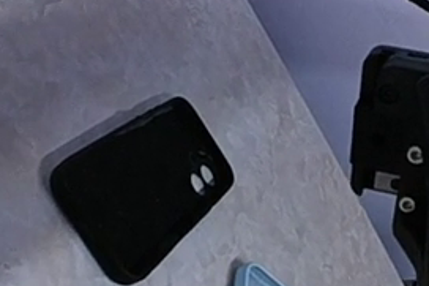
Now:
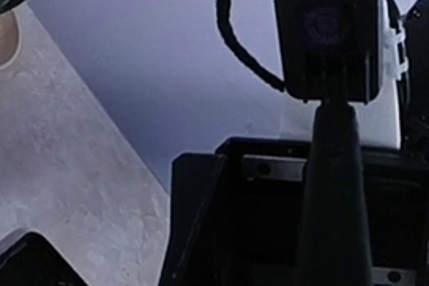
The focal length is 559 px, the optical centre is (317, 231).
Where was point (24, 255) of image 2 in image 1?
[169, 117]
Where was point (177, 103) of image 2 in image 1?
[322, 14]
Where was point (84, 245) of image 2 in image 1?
[224, 124]
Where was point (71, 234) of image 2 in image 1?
[214, 111]
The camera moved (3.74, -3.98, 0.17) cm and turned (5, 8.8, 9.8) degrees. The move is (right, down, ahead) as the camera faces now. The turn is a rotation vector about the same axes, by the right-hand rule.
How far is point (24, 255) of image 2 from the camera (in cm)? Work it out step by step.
In image 1: (169, 117)
Lens distortion: too large to triangulate
Estimated depth ~ 35.0 cm
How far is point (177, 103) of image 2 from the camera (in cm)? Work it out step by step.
In image 1: (322, 14)
Lens distortion: too large to triangulate
Estimated depth ~ 65.7 cm
